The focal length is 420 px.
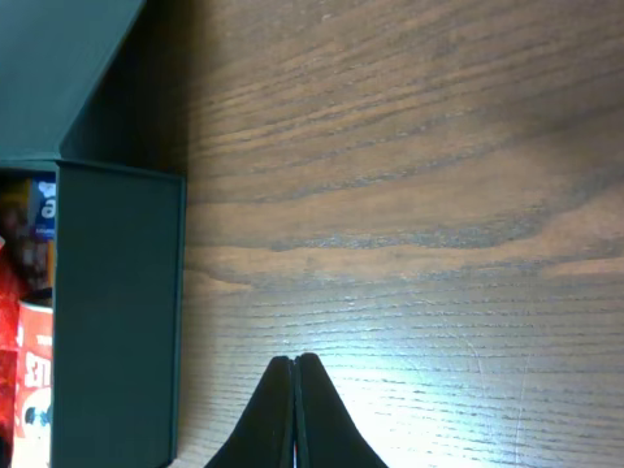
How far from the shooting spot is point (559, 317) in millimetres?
169

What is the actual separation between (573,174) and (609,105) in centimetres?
2.7

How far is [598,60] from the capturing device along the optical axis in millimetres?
162

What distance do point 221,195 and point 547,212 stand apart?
0.530 ft

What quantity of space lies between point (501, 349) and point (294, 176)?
124 mm

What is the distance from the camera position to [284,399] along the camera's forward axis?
0.241 ft

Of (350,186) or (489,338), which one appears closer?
(489,338)

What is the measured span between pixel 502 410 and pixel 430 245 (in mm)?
74

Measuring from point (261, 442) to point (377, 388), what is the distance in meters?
0.152

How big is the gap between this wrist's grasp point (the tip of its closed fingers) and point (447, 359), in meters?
0.115

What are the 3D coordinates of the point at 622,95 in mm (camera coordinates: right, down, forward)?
(113, -51, 159)

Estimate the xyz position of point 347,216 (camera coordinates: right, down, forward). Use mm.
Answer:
(17, -9, 207)

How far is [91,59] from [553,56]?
0.683 ft

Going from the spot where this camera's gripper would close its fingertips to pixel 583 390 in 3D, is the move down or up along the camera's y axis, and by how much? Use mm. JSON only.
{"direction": "down", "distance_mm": 25}

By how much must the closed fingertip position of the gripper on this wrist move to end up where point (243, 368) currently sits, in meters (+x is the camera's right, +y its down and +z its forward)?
(-0.033, 0.041, 0.140)

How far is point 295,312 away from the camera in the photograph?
0.722 ft

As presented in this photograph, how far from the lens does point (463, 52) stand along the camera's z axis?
7.20 inches

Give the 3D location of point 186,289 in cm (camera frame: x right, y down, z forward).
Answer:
(-7.7, 3.4, 25.3)

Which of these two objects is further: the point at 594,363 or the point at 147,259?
the point at 147,259

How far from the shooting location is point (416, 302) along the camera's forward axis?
193mm

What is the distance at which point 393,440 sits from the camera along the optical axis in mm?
198

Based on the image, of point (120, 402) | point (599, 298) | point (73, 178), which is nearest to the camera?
point (599, 298)

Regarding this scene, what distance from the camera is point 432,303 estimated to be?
190mm

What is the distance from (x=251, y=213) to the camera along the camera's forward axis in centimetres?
23.2

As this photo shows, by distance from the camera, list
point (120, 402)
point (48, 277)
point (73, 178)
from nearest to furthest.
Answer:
point (73, 178) < point (120, 402) < point (48, 277)

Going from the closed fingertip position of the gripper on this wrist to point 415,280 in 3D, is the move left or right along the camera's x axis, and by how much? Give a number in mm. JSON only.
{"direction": "right", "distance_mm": 52}
